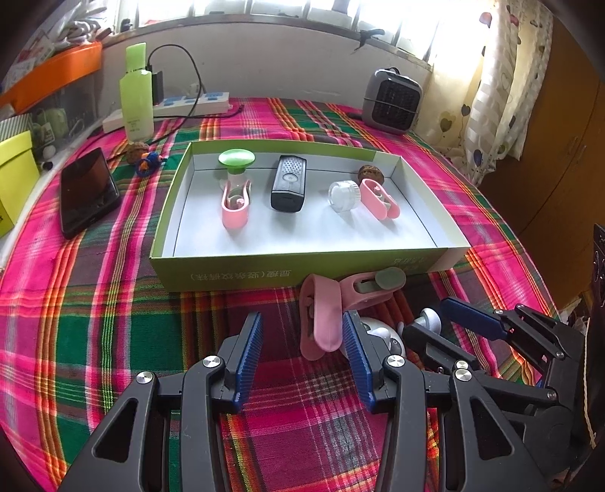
> What's the z-distance of the grey heater located at 393,100 from the camera?
1. 70.4 centimetres
2. 270.4 centimetres
3. 138.0 centimetres
4. 35.9 centimetres
4
> Which one is closer to the lens, the power strip located at 188,104 or the spot at 194,372, in this image?
1. the spot at 194,372
2. the power strip located at 188,104
1
> Does the camera see the walnut located at 371,173 at a greater distance than the pink clip located at 320,318?
1. No
2. Yes
2
> Which is the more distant of the green box located at 287,274 and the black remote located at 288,183?
1. the black remote
2. the green box
1
> Which one is closer to the lens, the spot at 289,260 or the tall green bottle located at 137,95, in this image?
1. the tall green bottle located at 137,95
2. the spot at 289,260
2
> Out of the green-capped bottle located at 236,166 and the spot at 398,158, which is closer in?
1. the green-capped bottle located at 236,166
2. the spot at 398,158
1
> Camera distance of the spot at 381,156?
1. 232.4 centimetres
2. 24.7 centimetres
3. 52.1 centimetres
4. 110.0 centimetres
2
